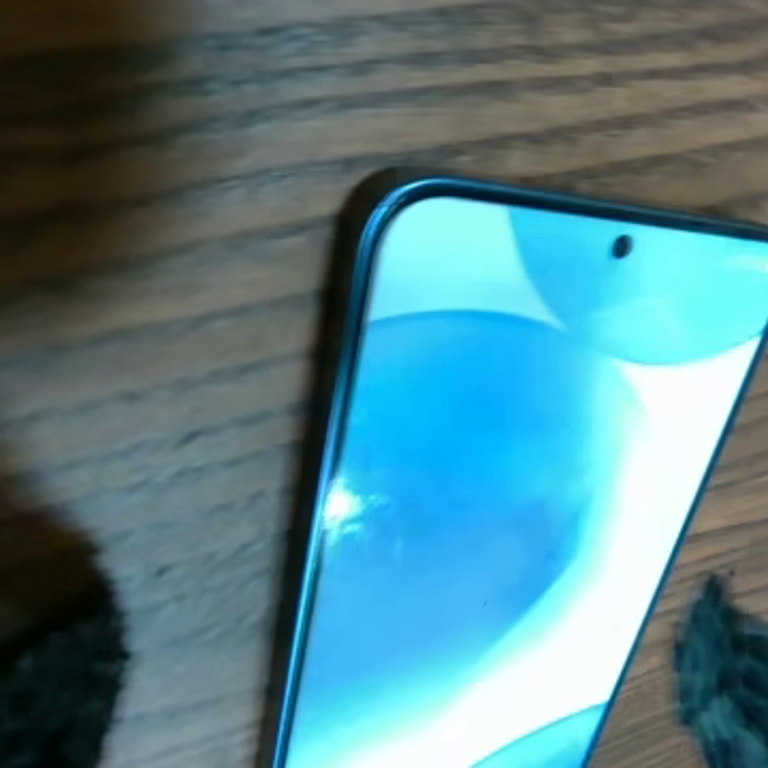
How far does the TCP still need to travel forward to reach the level of the phone at pixel (551, 323)?
a) 0.04 metres
b) 0.02 metres

b

What lateral and vertical jog brings the TCP onto the line toward the phone at pixel (551, 323)?
a) right: 0.02 metres, down: 0.04 metres
b) left: 0.02 metres, down: 0.04 metres
c) right: 0.02 metres, up: 0.04 metres
d) left: 0.02 metres, up: 0.04 metres

c

